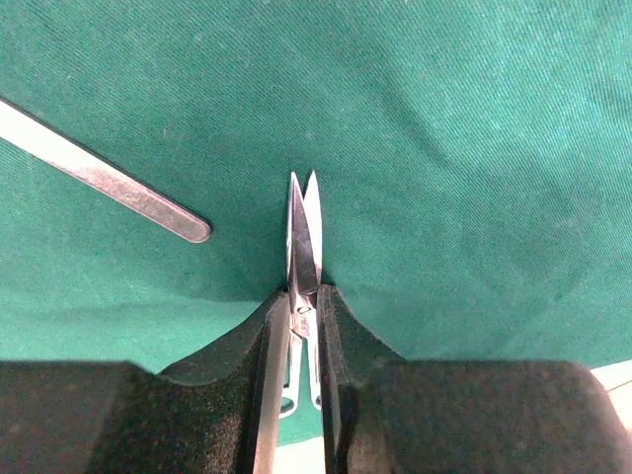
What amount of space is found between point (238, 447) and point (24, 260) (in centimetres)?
9.8

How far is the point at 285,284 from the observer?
0.14m

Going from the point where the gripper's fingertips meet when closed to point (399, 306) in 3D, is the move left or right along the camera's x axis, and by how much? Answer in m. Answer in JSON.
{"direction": "right", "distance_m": 0.040}

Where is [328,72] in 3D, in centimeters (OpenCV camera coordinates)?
(0.2, -3.9, 9.0)

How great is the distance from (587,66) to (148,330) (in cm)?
16.3

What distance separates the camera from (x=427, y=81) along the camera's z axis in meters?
0.09

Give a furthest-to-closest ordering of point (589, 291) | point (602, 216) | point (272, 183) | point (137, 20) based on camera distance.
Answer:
1. point (589, 291)
2. point (602, 216)
3. point (272, 183)
4. point (137, 20)

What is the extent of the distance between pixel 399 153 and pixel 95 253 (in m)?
0.10

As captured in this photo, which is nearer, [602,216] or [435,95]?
[435,95]

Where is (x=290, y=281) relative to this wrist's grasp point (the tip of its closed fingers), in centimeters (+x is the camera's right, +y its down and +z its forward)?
(-0.3, -0.4, -1.2)

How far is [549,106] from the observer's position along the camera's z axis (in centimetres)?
10.2

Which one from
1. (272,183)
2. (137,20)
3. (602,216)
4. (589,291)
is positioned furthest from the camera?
(589,291)

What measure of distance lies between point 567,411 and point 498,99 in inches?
3.55

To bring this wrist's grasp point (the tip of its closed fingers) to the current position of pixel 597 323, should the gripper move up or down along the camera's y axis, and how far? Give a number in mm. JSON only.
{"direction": "down", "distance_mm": 22}

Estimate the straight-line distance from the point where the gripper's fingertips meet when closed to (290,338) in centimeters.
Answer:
2.6

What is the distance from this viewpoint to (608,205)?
0.438ft

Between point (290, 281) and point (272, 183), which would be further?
point (290, 281)

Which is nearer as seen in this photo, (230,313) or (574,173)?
(574,173)

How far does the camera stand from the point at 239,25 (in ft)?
0.26

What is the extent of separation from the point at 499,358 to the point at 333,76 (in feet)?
0.58

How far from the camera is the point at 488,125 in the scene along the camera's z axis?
0.10 metres

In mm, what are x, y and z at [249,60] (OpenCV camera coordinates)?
(-16, -40, 86)

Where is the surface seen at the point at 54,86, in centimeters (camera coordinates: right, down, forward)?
(-5.8, -3.4, 8.4)

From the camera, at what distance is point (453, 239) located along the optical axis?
135 mm

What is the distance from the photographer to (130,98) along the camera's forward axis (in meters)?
0.09

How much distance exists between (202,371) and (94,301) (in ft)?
0.29

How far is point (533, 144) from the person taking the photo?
0.11m
